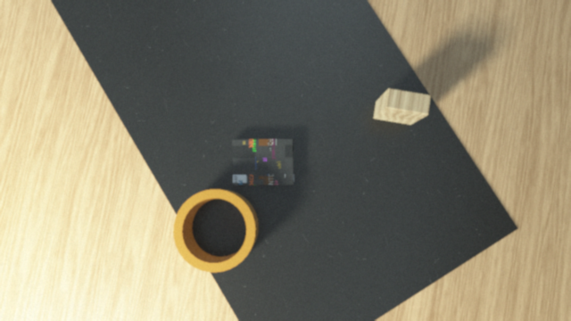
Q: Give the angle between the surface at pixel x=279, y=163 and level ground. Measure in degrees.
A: 0 degrees
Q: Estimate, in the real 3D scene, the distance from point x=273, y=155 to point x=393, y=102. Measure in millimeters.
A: 160 millimetres
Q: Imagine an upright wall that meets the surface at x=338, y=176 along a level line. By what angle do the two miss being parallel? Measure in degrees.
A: 90 degrees
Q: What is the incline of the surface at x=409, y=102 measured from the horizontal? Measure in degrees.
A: 0 degrees
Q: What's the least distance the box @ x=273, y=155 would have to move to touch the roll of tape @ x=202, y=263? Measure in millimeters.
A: 7 millimetres
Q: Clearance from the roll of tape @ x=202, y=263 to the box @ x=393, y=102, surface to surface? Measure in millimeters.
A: 197 millimetres
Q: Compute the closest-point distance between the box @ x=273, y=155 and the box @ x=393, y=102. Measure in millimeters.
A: 110 millimetres
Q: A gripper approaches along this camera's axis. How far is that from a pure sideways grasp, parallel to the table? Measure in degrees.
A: 85 degrees
